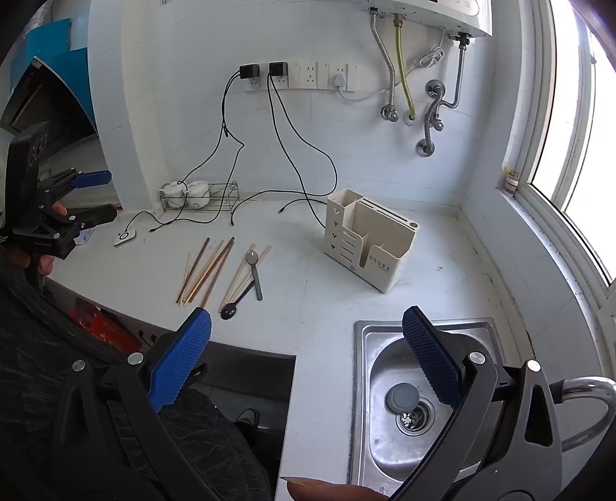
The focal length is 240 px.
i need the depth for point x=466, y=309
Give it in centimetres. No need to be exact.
48 centimetres
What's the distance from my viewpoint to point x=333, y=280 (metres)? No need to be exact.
0.57 metres
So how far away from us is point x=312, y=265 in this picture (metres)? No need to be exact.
0.61 metres
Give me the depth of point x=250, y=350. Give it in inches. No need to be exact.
17 inches
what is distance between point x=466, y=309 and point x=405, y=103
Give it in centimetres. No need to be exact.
61 centimetres
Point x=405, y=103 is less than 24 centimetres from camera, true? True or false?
False
